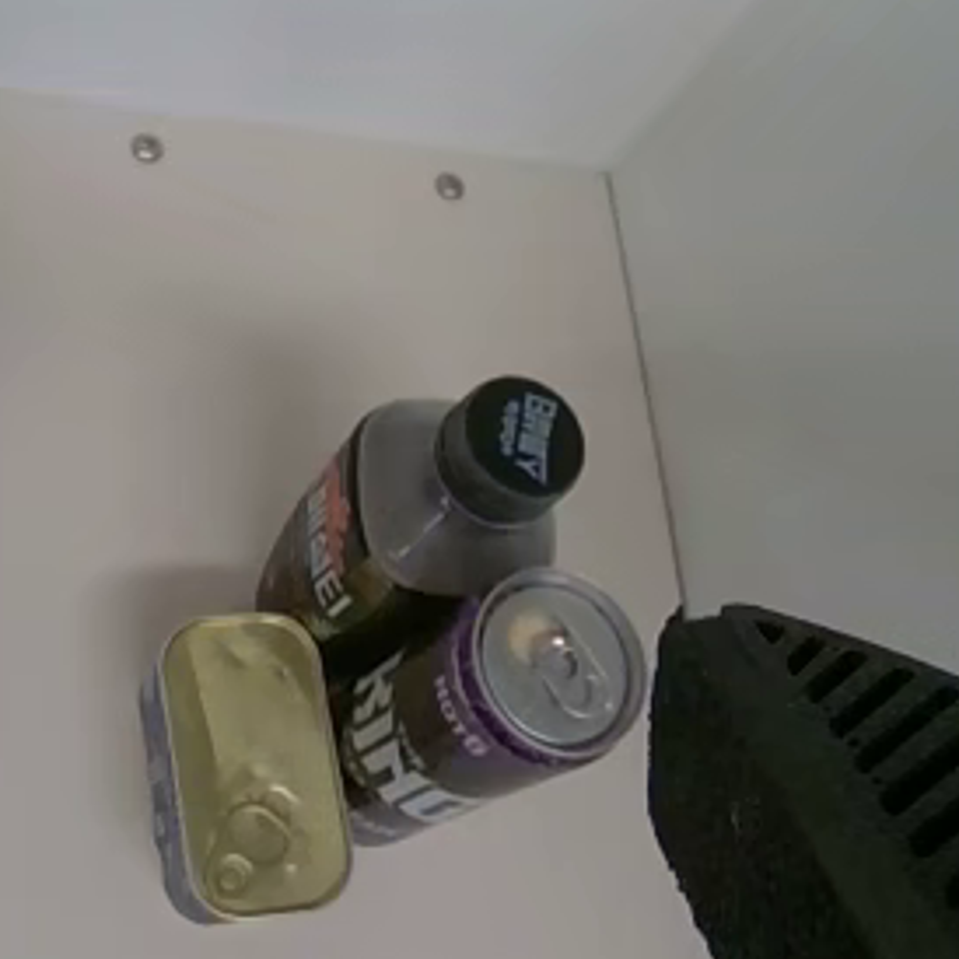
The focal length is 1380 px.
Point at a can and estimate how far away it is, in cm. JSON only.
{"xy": [530, 687], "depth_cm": 37.7}
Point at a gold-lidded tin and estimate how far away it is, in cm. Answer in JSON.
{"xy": [239, 754], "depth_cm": 45.2}
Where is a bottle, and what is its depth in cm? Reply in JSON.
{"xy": [435, 502], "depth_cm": 40.4}
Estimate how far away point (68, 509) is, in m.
0.514
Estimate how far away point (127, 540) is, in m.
0.518
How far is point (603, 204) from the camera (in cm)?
65.0
